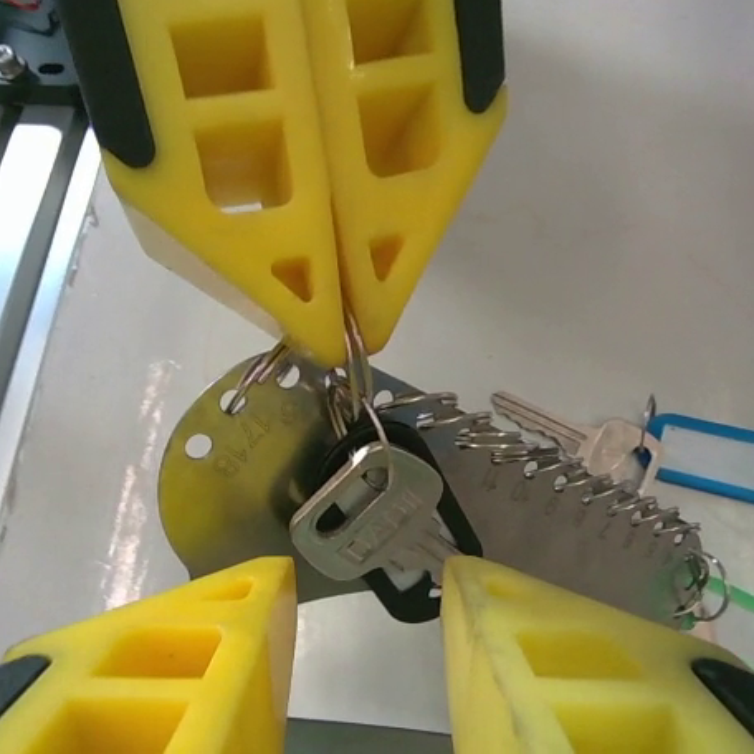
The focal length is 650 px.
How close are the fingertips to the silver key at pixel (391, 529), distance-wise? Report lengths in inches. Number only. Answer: 0.7
